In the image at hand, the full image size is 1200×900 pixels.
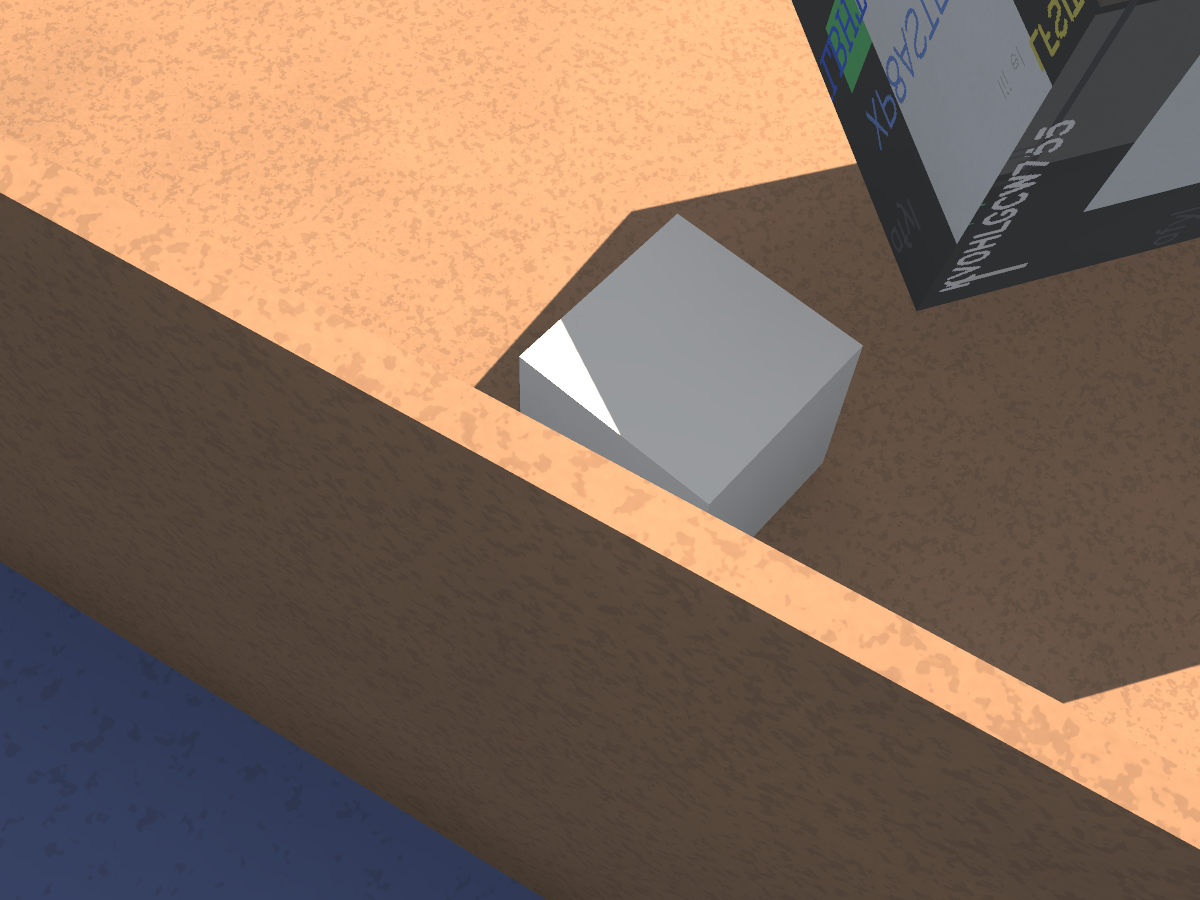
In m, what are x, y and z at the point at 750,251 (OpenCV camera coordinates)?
(0.026, -0.034, 0.259)

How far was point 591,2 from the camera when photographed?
0.942 feet

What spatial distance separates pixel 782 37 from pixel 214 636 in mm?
162

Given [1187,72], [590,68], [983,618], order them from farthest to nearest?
[590,68], [983,618], [1187,72]

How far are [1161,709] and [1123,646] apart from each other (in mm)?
11

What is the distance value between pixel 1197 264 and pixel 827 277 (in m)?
0.07

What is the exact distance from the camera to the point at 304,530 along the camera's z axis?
0.452 feet

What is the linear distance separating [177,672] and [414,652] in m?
0.09

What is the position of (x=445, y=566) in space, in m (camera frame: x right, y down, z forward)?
(-0.013, 0.010, 0.125)

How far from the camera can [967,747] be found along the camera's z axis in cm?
9.9

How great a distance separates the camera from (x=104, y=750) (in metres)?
0.21

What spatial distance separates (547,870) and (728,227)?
119mm

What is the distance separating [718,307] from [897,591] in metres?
0.05

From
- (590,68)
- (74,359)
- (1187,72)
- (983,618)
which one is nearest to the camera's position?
(74,359)

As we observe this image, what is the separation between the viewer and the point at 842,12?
0.705 feet

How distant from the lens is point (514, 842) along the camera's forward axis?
19.0 cm

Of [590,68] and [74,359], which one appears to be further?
[590,68]

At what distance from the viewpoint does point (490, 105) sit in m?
0.27

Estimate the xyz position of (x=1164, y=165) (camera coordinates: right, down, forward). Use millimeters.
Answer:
(73, -37, 193)

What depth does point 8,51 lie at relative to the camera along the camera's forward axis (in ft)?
0.90

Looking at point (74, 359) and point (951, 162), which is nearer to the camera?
point (74, 359)

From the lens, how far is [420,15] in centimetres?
28.4
